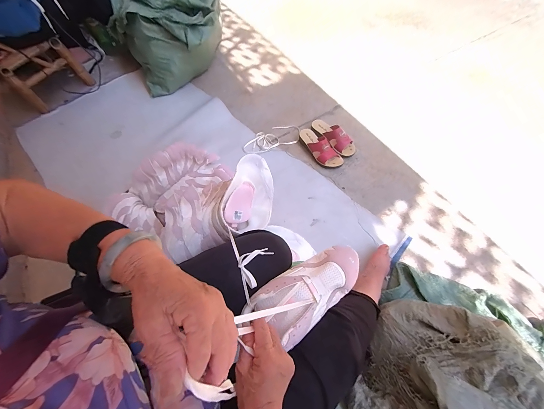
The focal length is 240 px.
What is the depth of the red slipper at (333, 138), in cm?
101.1
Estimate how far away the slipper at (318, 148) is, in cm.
98.3
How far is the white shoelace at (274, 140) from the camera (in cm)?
104.9
